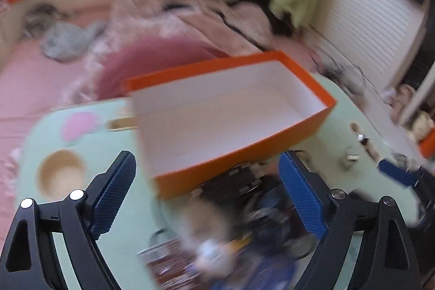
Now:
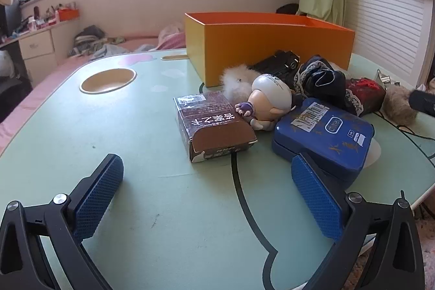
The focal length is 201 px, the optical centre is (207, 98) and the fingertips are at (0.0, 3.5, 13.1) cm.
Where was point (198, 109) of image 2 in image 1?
[162, 269]
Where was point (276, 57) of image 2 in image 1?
[232, 177]
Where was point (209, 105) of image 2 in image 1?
[170, 264]
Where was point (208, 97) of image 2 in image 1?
[167, 249]
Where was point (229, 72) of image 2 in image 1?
[184, 221]
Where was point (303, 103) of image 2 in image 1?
[244, 258]
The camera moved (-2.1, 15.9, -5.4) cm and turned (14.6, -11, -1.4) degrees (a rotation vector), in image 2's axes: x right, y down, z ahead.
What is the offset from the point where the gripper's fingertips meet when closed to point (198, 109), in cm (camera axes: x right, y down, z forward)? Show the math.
In image 1: (162, 269)
Lens distortion: too large to triangulate
Depth ≈ 13.6 cm
Right of the camera = (x − centre x) × depth / focal length = (198 − 207) × 13.6 / 201 = -0.6 cm
Down from the camera = (y − centre y) × depth / focal length = (109 − 98) × 13.6 / 201 = 0.7 cm
Offset = (right, down, depth) − fingertips = (-0.6, 0.7, 13.6) − (0.0, 3.5, 13.1) = (-0.6, -2.8, 0.5) cm
Between the fingers? no
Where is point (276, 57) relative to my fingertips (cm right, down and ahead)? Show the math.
In image 1: (232, 177)
Lens distortion: small
With the camera's turn undone = (232, 177) rotated by (-14.6, 11, 1.4) degrees = (277, 252)
Parallax in y = 252 − 57 = 195 px
Pixels from centre = 252 − 98 = 154 px
Depth = (focal length × move down − pixels from centre × move ahead) / parallax = (201 × 15.9 − 154 × (-5.4)) / 195 = (3195.9 − (-831.6)) / 195 = 4027.5 / 195 = 20.7 cm
Right of the camera ≈ 7.5 cm
Down from the camera ≈ -4.5 cm
Offset = (right, down, depth) − fingertips = (7.5, -4.5, 20.7) − (0.0, 3.5, 13.1) = (7.5, -8.0, 7.6) cm
Between the fingers? no
